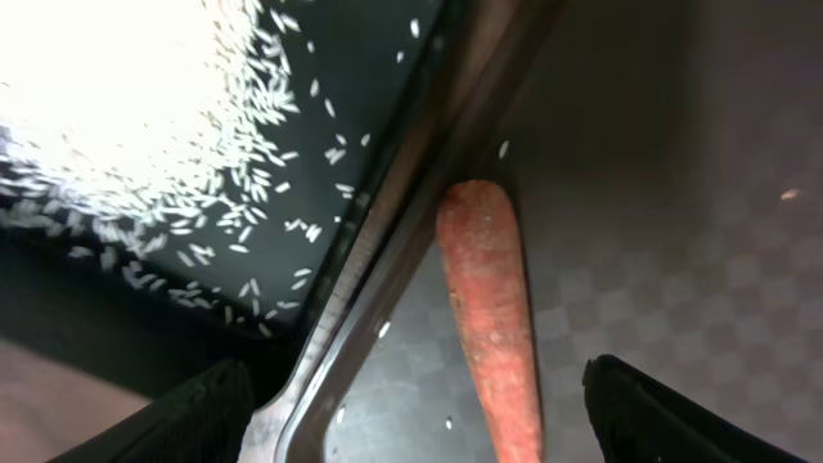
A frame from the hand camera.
Aligning with the orange stick at (x=479, y=237). Lateral correction? Vertical correction (cm)? Round it. Tell me briefly. It needs 2 cm to the right and 1 cm up.
what depth is the orange stick at (x=479, y=237) at
I need it in cm. Round it. Tell me briefly. About 13 cm.
